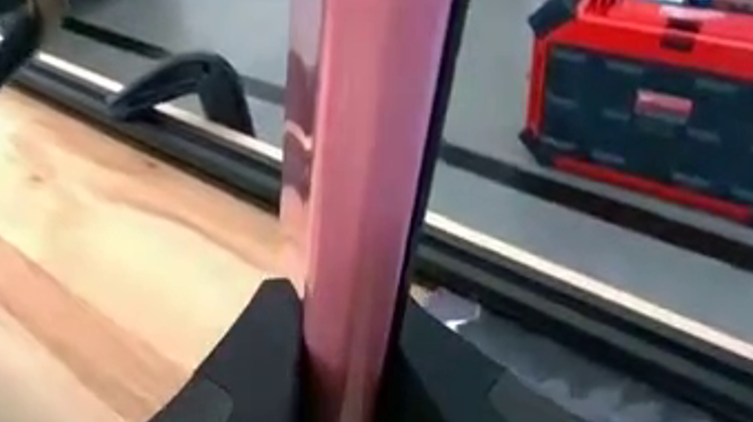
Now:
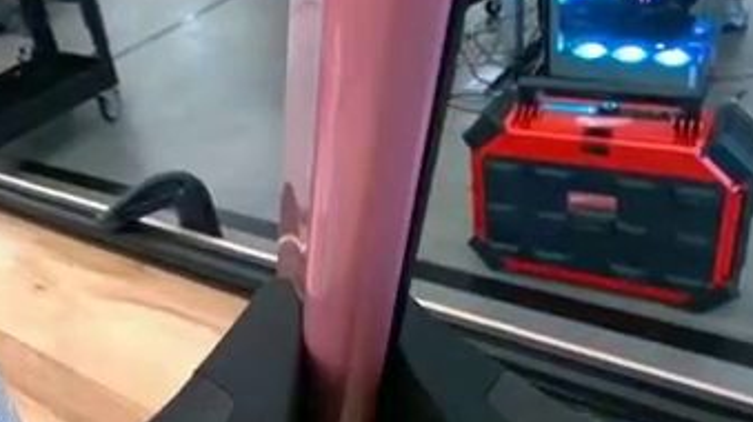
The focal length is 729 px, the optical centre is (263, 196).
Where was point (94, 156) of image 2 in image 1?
[129, 16]
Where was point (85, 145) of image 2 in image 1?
[120, 3]
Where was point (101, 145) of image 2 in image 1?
[136, 4]
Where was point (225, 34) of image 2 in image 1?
out of view
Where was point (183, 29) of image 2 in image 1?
out of view
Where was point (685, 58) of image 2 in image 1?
out of view
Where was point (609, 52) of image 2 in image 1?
out of view
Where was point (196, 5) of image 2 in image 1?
out of view
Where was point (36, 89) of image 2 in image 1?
out of view
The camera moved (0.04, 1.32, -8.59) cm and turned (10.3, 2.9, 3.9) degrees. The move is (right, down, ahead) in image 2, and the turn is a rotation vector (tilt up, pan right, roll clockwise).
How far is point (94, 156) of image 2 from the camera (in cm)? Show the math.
Same point in image 1: (129, 16)
Lens distortion: small
Without the rotation = (129, 16) rotated by (-10.3, -2.9, -3.9) degrees = (87, 160)
Shift in x = 87 - 94 = -7 px, too small to triangulate
Depth by eye ≈ 279.1 cm
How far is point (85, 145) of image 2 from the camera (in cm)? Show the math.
Same point in image 1: (120, 3)
Lens distortion: small
Without the rotation = (120, 3) rotated by (-10.3, -2.9, -3.9) degrees = (78, 148)
Shift in x = 78 - 85 = -7 px, too small to triangulate
Depth by eye ≈ 289.0 cm
